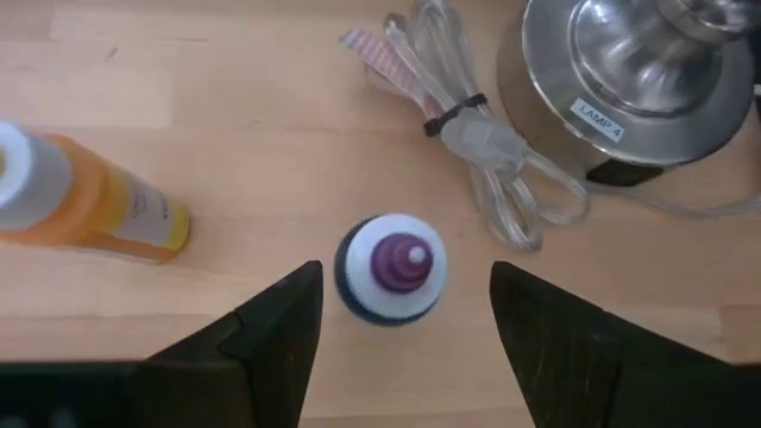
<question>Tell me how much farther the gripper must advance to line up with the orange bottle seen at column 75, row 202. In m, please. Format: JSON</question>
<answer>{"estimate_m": 0.008}</answer>
